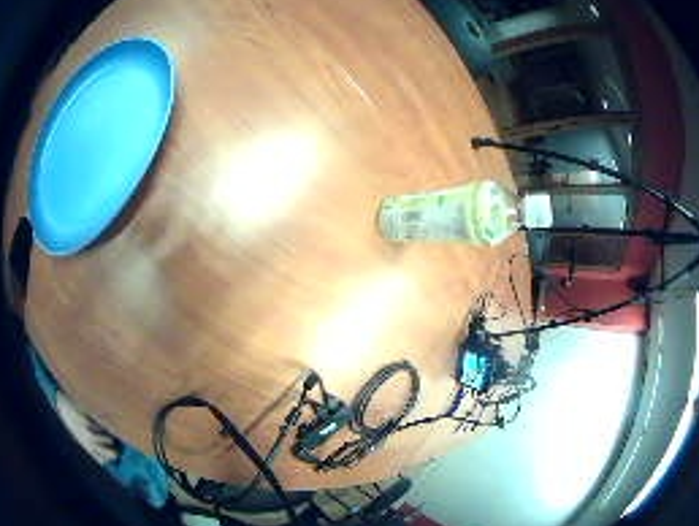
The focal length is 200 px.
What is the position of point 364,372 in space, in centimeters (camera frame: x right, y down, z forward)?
(2.1, 17.4, 30.2)

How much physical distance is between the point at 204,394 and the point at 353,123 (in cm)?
39.1

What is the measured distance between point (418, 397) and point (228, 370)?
396 millimetres

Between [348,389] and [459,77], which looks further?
[459,77]

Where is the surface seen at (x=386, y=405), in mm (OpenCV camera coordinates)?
(64, 274, 342)

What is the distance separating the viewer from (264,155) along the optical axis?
0.195 metres

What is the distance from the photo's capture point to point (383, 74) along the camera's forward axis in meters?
0.264

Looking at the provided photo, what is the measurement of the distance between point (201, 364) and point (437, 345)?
42.9 cm

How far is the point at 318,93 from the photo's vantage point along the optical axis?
0.214 meters

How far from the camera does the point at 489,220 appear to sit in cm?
16.7

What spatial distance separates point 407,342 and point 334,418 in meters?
0.180

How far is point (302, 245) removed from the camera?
232 mm

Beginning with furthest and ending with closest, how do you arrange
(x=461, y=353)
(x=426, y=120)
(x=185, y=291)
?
(x=461, y=353) → (x=426, y=120) → (x=185, y=291)

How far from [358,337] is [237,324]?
16.6cm

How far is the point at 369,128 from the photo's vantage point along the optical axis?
0.865ft

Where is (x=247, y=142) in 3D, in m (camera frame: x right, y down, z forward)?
(-0.111, -0.126, 0.183)

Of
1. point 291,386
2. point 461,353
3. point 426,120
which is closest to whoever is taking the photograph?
point 291,386

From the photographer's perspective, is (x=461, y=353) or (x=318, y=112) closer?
(x=318, y=112)

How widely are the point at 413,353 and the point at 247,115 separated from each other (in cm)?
45.0

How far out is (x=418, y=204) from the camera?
0.766ft

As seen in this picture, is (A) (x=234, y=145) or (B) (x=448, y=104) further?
(B) (x=448, y=104)

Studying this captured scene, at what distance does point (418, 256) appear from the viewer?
1.137ft

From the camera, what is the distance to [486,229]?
0.172m
